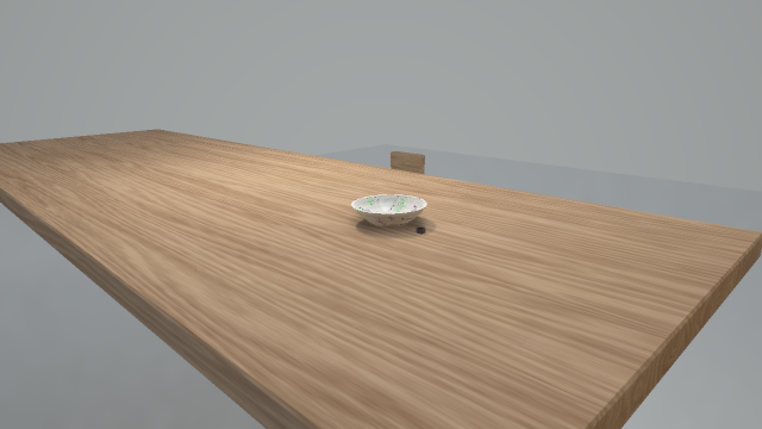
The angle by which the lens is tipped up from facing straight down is 74 deg.
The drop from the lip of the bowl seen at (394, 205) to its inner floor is 17 mm.
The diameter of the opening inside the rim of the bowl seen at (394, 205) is 85 mm.
